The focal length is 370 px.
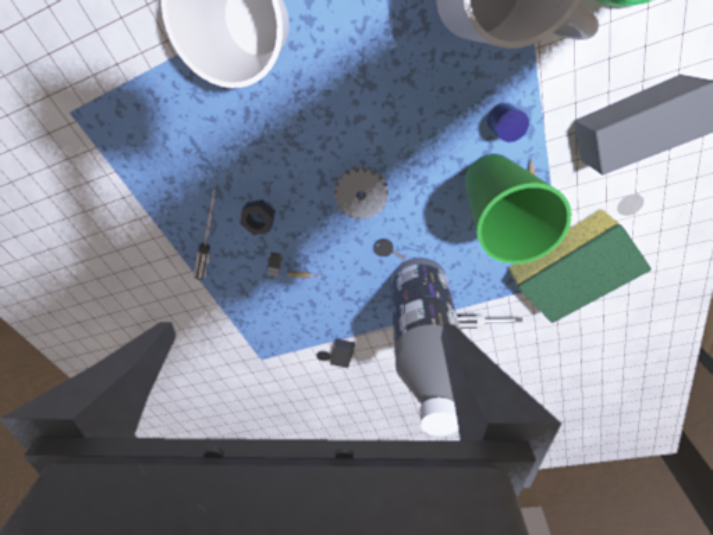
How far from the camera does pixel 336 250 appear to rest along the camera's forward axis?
426 millimetres

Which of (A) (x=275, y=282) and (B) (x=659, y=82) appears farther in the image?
(A) (x=275, y=282)

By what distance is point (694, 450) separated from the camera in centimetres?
191.5

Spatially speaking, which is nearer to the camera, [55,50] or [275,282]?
[55,50]

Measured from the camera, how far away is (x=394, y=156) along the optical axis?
36.2cm

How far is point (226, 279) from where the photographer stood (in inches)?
18.02

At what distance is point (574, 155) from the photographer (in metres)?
0.353

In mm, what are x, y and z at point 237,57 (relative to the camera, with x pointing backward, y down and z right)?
(-298, -170, -96)

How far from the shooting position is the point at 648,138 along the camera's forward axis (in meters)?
0.301

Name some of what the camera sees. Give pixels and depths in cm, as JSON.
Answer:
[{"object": "cup", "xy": [517, 213], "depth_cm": 34.1}, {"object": "gear", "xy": [365, 184], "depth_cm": 36.7}, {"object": "mug", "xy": [517, 20], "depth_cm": 26.6}, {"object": "cylinder", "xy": [507, 121], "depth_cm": 30.7}, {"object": "bottle", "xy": [422, 339], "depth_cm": 31.9}, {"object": "nut", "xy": [254, 223], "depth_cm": 40.4}]

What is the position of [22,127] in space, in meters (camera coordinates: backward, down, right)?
(-0.365, -0.139, -0.331)

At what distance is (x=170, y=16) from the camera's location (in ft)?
0.792

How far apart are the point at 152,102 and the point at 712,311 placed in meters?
0.961

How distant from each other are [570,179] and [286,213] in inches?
11.55

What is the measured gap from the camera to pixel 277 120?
0.349 meters

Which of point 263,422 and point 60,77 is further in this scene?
point 263,422

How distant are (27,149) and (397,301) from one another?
0.412 meters

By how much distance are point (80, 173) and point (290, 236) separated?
0.748ft
